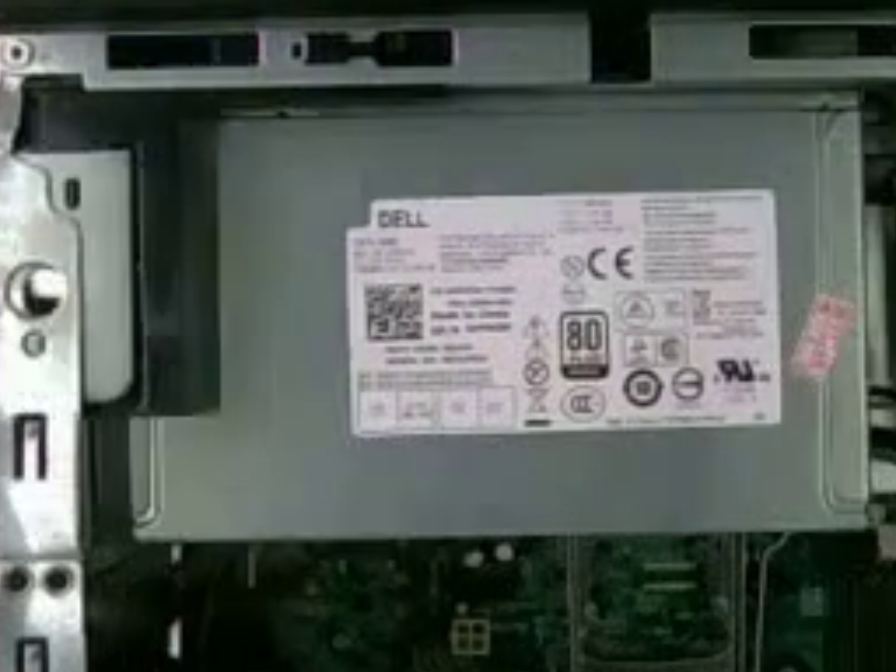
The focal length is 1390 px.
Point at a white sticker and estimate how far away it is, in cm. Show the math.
Pixel: (509, 316)
Opposite edges: (352, 320), (778, 305)
Span in the image = √((778 - 352)² + (320 - 305)²) = 426 px
True span ≈ 7.7 cm
Depth = focal length · true span / span in the image = 1390 · 7.7 / 426 = 25.1 cm
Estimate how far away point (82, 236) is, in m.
0.24
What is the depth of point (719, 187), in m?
0.25
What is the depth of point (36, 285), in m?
0.24
